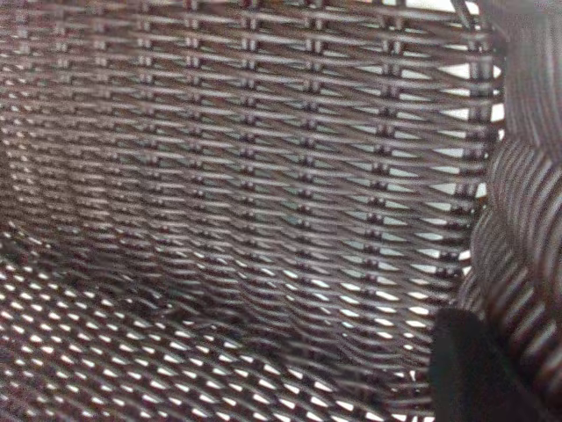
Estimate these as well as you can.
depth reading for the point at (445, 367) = 4.4 inches
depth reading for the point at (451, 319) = 4.6 inches
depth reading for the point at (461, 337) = 4.3 inches
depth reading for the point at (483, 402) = 3.4 inches
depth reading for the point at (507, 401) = 3.5 inches
